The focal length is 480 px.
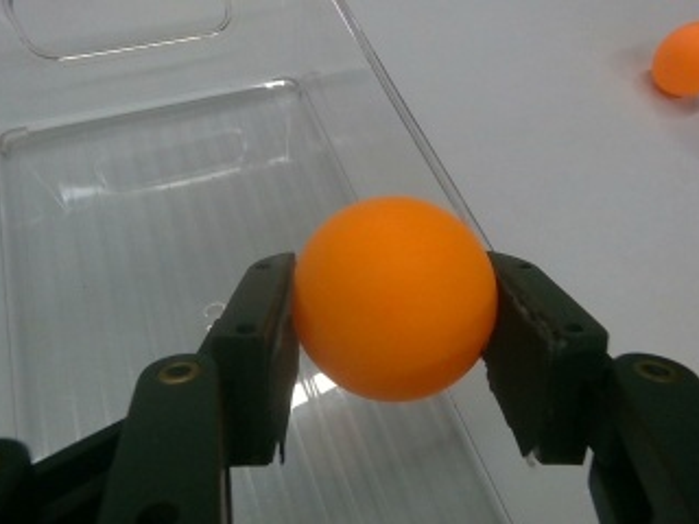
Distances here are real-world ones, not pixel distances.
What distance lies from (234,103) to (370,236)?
0.669ft

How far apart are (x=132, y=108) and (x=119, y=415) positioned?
15.4 centimetres

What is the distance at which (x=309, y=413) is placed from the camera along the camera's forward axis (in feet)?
0.597

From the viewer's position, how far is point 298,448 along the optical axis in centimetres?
17.6

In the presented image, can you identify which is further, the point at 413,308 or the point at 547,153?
the point at 547,153

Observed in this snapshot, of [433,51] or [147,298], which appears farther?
[433,51]

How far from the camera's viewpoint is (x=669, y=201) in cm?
25.1

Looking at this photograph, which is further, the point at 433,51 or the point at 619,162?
the point at 433,51

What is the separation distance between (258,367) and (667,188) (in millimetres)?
266

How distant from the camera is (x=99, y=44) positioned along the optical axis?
25.9 cm

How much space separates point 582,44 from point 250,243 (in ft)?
0.825

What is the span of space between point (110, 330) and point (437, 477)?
0.458 ft

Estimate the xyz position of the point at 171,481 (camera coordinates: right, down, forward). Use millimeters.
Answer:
(-19, 24, 51)

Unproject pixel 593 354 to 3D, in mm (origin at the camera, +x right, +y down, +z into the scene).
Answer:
(32, 12, 62)

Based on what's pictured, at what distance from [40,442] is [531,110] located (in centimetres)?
28.3

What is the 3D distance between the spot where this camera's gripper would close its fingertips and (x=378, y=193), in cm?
12.7

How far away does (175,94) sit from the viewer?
248 millimetres

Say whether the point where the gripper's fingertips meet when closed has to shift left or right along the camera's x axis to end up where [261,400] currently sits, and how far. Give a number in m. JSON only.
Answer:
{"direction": "left", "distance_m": 0.022}

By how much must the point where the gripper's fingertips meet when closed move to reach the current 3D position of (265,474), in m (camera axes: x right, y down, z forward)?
(-0.038, 0.070, 0.057)

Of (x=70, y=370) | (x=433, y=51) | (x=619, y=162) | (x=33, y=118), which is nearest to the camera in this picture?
(x=70, y=370)

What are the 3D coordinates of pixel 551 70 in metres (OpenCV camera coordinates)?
(0.123, -0.116, 0.289)

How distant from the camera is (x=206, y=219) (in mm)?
216

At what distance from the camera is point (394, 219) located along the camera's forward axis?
0.074 m

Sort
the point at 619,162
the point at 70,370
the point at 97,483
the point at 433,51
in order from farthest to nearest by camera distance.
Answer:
1. the point at 433,51
2. the point at 619,162
3. the point at 70,370
4. the point at 97,483

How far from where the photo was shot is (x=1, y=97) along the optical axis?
0.235 metres

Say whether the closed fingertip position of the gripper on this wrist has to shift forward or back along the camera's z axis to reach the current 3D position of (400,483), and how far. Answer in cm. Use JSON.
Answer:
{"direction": "forward", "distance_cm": 6.1}

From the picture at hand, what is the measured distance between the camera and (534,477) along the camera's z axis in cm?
18.0
